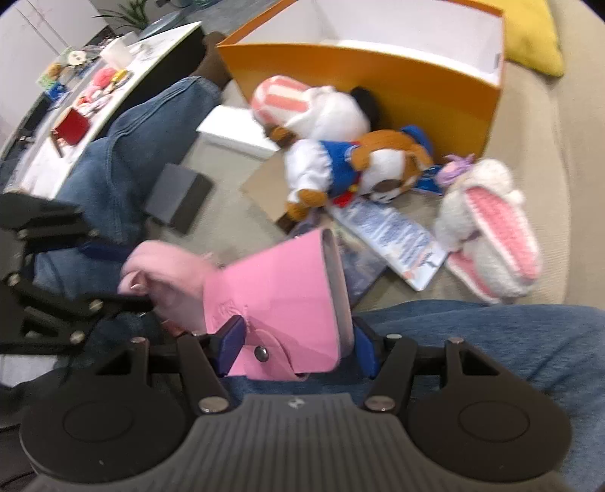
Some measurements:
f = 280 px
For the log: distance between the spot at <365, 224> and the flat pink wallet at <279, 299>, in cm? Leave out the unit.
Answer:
14.3
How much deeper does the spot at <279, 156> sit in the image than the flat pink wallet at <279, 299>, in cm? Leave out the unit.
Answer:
13.3
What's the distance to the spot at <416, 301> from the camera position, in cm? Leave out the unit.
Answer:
21.6
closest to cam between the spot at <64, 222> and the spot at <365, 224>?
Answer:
spot at <64, 222>
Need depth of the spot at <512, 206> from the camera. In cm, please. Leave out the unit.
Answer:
14.6
